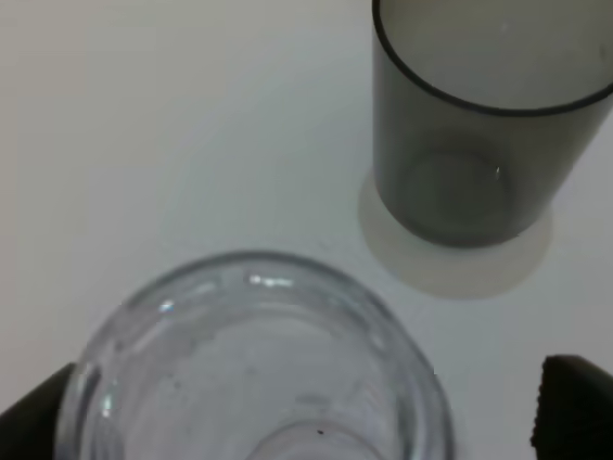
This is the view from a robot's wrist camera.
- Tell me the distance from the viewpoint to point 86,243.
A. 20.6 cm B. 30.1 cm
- A
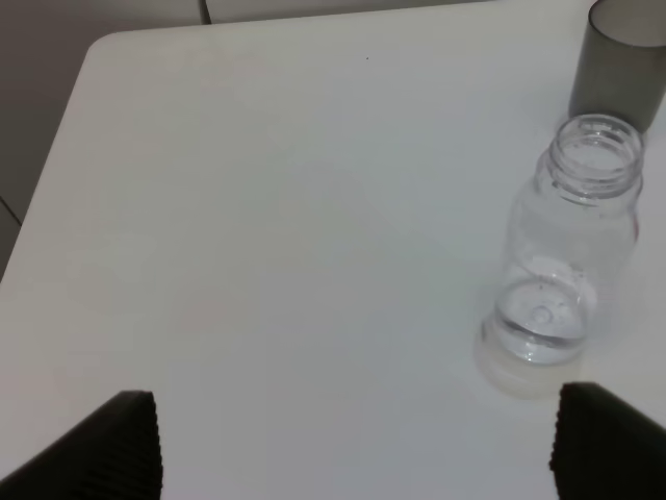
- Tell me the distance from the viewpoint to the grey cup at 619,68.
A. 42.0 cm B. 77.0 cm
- A
